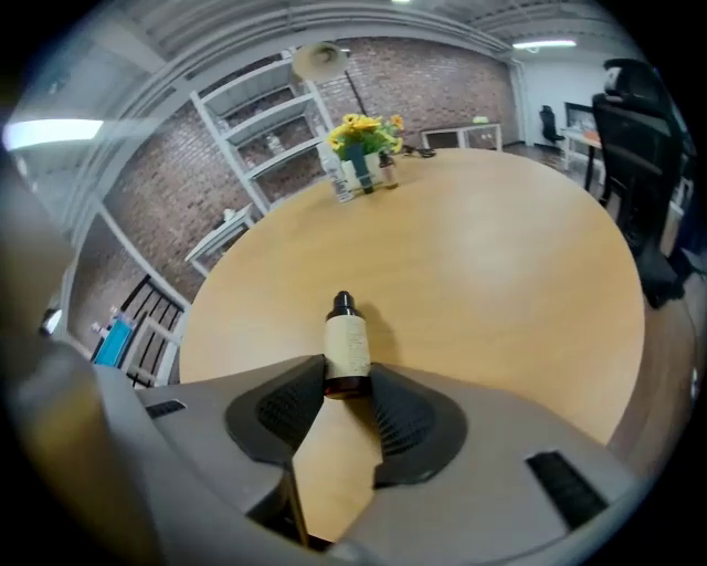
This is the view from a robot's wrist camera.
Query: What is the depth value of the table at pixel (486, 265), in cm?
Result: 13.4
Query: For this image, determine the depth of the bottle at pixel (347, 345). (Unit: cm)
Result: 10.6
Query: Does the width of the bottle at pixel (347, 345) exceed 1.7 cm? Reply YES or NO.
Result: YES
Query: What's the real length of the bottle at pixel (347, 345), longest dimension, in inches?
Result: 3.0
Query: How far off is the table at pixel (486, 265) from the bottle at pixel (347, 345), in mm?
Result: 148
